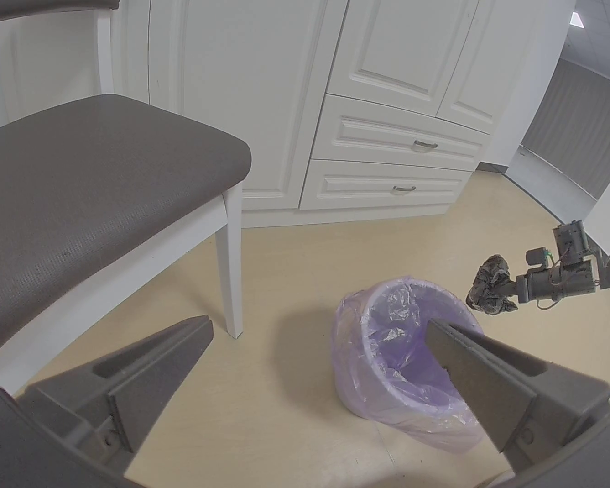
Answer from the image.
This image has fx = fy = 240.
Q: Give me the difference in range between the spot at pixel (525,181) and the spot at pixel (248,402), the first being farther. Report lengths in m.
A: 1.528
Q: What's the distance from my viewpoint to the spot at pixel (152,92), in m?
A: 0.381
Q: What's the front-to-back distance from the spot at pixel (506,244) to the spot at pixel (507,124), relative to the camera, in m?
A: 0.454
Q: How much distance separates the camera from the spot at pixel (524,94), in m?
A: 1.254
